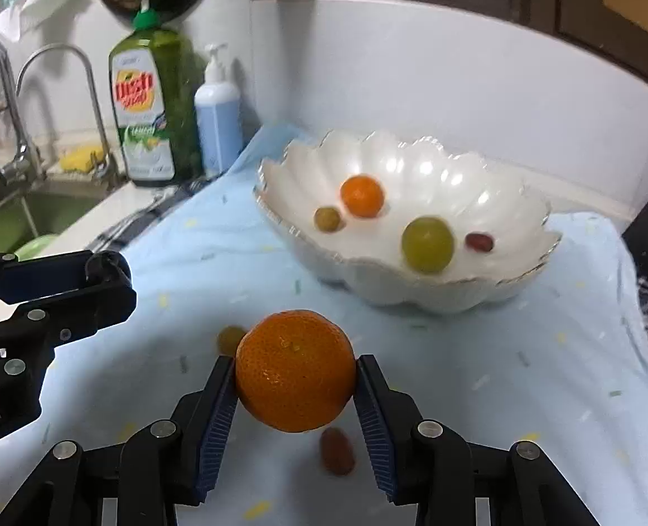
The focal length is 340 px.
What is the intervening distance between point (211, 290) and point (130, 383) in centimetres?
10.4

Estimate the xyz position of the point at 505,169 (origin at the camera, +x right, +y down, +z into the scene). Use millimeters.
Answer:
(252, -129, 415)

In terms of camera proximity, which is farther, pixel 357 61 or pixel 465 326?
pixel 357 61

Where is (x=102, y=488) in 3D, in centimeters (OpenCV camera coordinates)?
(-5.1, 5.4, 5.5)

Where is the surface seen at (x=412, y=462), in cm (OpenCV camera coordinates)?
(2.2, 4.6, 6.9)

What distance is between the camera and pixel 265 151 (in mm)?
446

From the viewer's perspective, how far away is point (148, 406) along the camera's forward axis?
0.187 meters

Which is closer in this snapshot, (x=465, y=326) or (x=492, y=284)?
(x=492, y=284)

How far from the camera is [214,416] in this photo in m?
0.083

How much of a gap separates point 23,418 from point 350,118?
0.458m

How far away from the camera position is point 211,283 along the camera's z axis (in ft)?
0.920

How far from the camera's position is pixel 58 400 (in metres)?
0.173

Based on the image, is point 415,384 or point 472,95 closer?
point 415,384

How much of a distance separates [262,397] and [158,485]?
0.053 meters

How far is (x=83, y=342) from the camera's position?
216mm

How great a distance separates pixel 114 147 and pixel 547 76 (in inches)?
28.21

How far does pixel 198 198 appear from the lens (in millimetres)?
389

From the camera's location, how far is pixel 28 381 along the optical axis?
6.3cm

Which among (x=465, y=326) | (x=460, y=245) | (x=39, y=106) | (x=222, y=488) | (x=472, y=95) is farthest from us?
(x=39, y=106)

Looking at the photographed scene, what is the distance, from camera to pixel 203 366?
21.9 centimetres

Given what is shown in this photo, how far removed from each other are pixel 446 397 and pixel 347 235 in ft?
0.608

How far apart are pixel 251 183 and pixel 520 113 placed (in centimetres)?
36.8

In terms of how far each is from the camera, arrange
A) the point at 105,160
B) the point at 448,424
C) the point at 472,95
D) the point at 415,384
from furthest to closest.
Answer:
the point at 105,160
the point at 472,95
the point at 415,384
the point at 448,424
